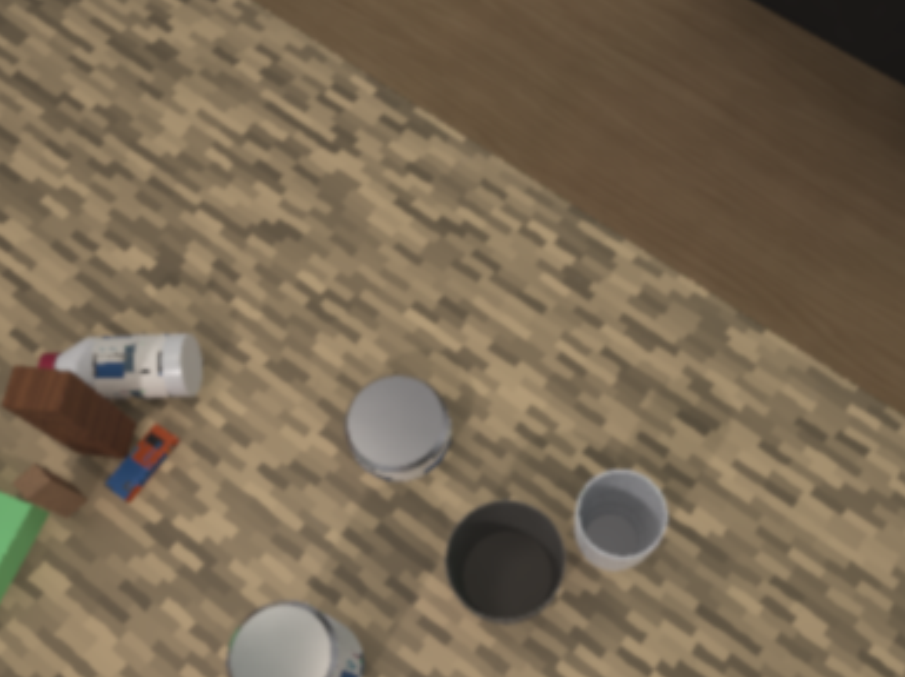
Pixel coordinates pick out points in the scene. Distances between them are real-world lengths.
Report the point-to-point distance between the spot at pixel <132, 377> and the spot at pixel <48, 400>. 0.09 m
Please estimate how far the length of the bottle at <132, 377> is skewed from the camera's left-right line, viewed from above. 1 degree
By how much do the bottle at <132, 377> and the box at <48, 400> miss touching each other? 0.01 m
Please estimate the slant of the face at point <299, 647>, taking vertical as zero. 90 degrees
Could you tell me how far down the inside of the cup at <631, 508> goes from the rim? 0.09 m
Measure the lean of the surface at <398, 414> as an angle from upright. 90 degrees
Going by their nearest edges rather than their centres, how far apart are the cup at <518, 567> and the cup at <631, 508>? 0.01 m
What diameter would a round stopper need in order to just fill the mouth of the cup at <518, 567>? 0.09 m
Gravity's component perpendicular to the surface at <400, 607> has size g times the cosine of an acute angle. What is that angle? 0 degrees
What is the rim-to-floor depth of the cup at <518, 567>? 0.07 m
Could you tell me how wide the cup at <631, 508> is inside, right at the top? 0.06 m
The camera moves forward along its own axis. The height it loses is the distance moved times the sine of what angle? 66 degrees
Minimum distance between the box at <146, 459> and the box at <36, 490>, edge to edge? 0.02 m
